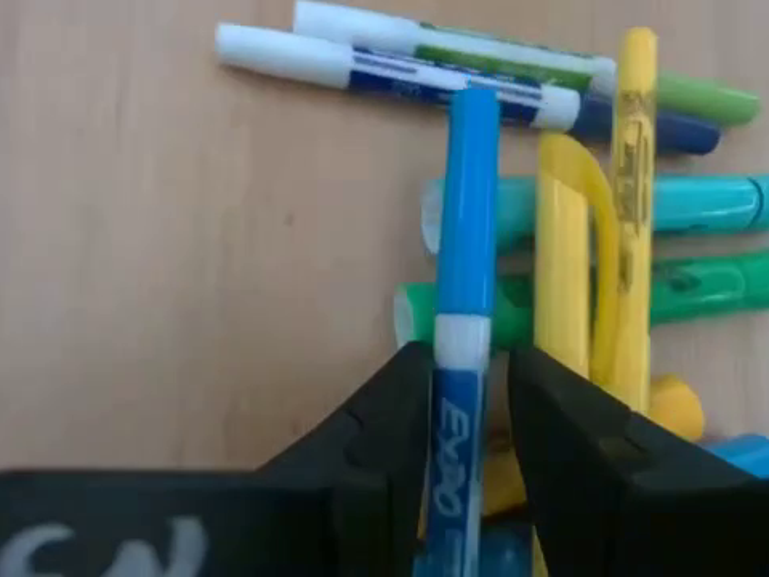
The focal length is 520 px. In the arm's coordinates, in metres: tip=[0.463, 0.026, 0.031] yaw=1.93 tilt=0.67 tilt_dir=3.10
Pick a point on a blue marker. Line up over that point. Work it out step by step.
Blue marker: at (468, 209)
Spot straight below the gripper: (467, 378)
Offset right in the image ~ -0.005 m
Offset up in the image ~ 0.033 m
Image right, in the arm's axes = (cos(yaw), sin(yaw)) = (cos(1.93), sin(1.93)) = (-0.352, 0.936)
Image up, in the arm's axes = (-sin(yaw), cos(yaw)) = (-0.936, -0.352)
Move = offset right * image right + offset up * image up = -0.005 * (-0.352, 0.936) + 0.033 * (-0.936, -0.352) = (-0.029, -0.016) m
New position = tip + move = (0.463, 0.026) + (-0.029, -0.016) = (0.434, 0.010) m
Distance to move = sqrt((-0.029)**2 + (-0.016)**2) = 0.033 m
Lined up before the move (within 0.02 m)? 0.033 >= 0.02, so no
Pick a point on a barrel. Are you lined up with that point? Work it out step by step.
Barrel: at (452, 420)
Spot straight below the gripper: (467, 378)
Offset right in the image ~ -0.006 m
Offset up in the image ~ -0.008 m
Image right, in the arm's axes = (cos(yaw), sin(yaw)) = (cos(1.93), sin(1.93)) = (-0.352, 0.936)
Image up, in the arm's axes = (-sin(yaw), cos(yaw)) = (-0.936, -0.352)
Move = offset right * image right + offset up * image up = -0.006 * (-0.352, 0.936) + (-0.008) * (-0.936, -0.352) = (0.010, -0.003) m
New position = tip + move = (0.463, 0.026) + (0.010, -0.003) = (0.473, 0.023) m
Distance to move = sqrt(0.010**2 + (-0.003)**2) = 0.010 m
Lined up (within 0.02 m)? 0.010 < 0.02, so yes
